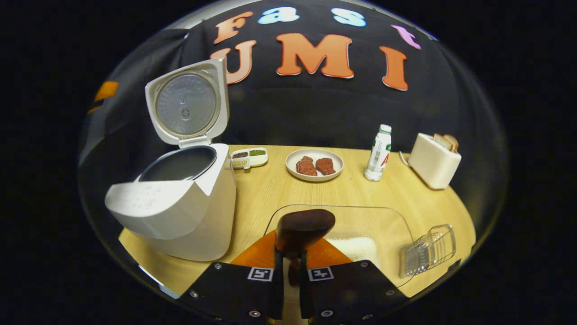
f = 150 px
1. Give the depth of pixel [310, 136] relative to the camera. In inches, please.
28.4 inches
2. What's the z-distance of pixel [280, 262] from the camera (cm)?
7.8 centimetres
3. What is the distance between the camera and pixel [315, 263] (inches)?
3.0 inches
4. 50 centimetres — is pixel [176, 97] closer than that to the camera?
Yes
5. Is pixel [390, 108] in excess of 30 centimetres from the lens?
Yes
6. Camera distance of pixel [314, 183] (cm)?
42.5 centimetres
